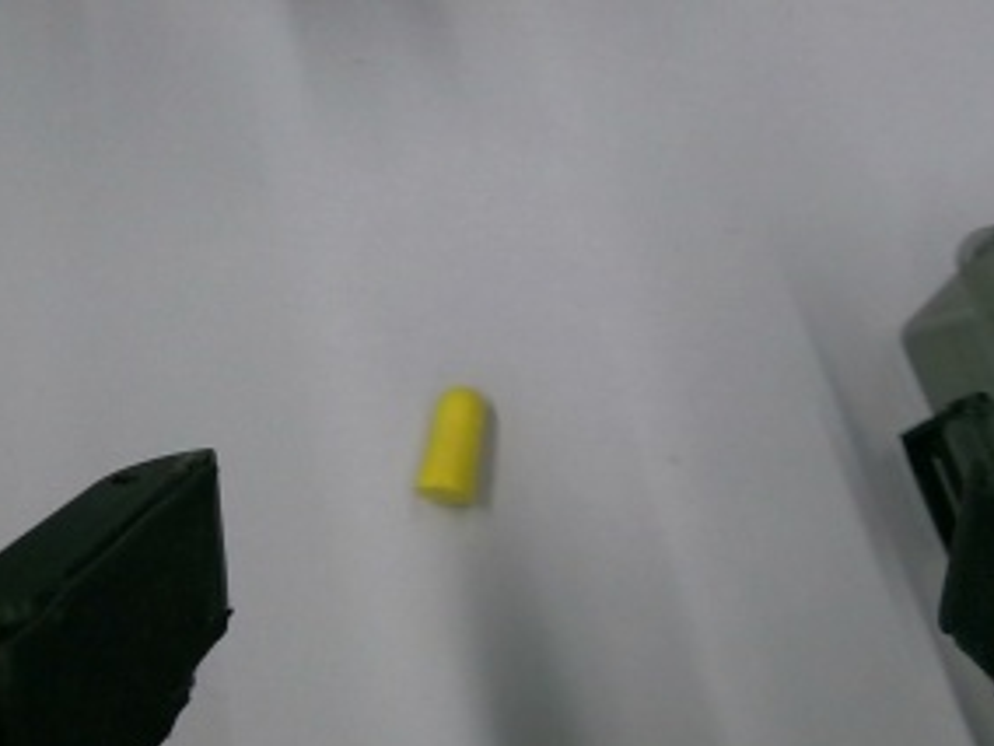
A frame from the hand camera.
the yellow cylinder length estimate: 2.4 centimeters
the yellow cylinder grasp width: 1.3 centimeters
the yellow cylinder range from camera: 15.7 centimeters
